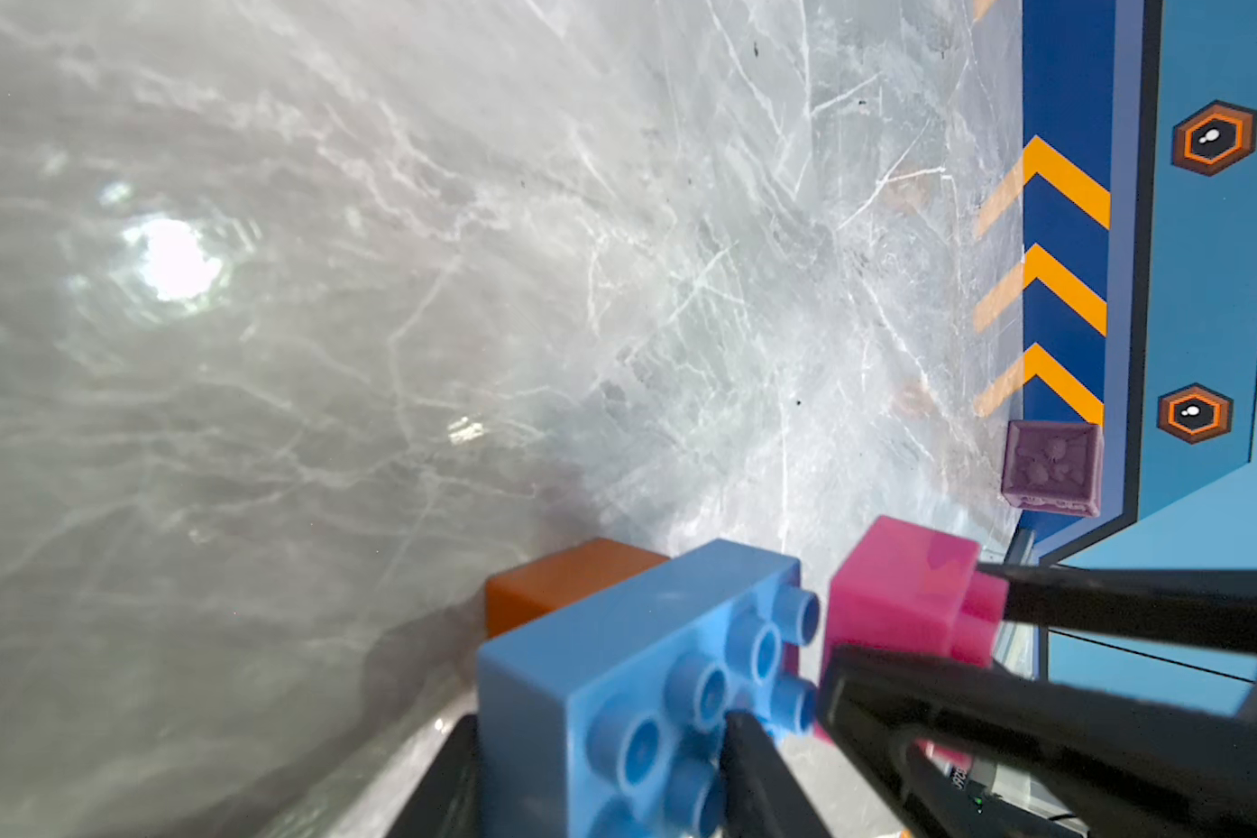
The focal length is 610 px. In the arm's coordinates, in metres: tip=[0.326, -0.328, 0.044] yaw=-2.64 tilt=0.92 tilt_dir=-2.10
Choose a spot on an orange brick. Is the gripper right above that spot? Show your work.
Orange brick: pixel (559, 579)
Where the gripper would land: (610, 746)
Gap right in the picture ≈ 0.007 m (measured in the arm's xy plane; from this camera angle, the point appears left of the landing spot)
Gap up in the picture ≈ 0.019 m
Picture right, in the arm's axes = (cos(yaw), sin(yaw)) = (cos(-2.64), sin(-2.64)) = (-0.877, -0.481)
Picture up, in the arm's axes = (-sin(yaw), cos(yaw)) = (0.481, -0.877)
Move = gap right × picture right + gap up × picture up = 0.007 × (-0.877, -0.481) + 0.019 × (0.481, -0.877) = (0.003, -0.020) m
Goal = tip + move = (0.326, -0.328) + (0.003, -0.020) = (0.329, -0.348) m
Length of the move = √(0.003² + (-0.020)²) = 0.02022 m
Lined up (within 0.02 m)? 0.02022 ≥ 0.02, so no
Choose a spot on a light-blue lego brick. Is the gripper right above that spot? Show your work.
Light-blue lego brick: pixel (613, 685)
Where the gripper would land: (610, 746)
Gap right in the picture ≈ -0.010 m
Gap up in the picture ≈ 0.017 m
Picture right, in the arm's axes = (cos(yaw), sin(yaw)) = (cos(-2.64), sin(-2.64)) = (-0.877, -0.481)
Picture up, in the arm's axes = (-sin(yaw), cos(yaw)) = (0.481, -0.877)
Move = gap right × picture right + gap up × picture up = -0.010 × (-0.877, -0.481) + 0.017 × (0.481, -0.877) = (0.017, -0.010) m
Goal = tip + move = (0.326, -0.328) + (0.017, -0.010) = (0.343, -0.338) m
Length of the move = √(0.017² + (-0.010)²) = 0.01972 m
Lined up (within 0.02 m)? 0.01972 < 0.02, so yes
